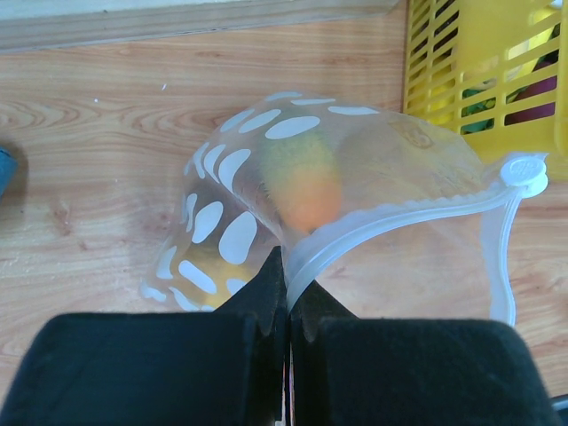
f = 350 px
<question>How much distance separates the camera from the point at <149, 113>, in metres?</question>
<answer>0.339 metres</answer>
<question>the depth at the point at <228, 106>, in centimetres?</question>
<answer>35.7 centimetres</answer>
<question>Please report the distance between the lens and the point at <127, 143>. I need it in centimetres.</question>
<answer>33.4 centimetres</answer>
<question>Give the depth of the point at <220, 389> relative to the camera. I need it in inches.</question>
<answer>1.2 inches</answer>
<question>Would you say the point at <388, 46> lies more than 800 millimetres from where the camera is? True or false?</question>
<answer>false</answer>
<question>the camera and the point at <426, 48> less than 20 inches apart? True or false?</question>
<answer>true</answer>
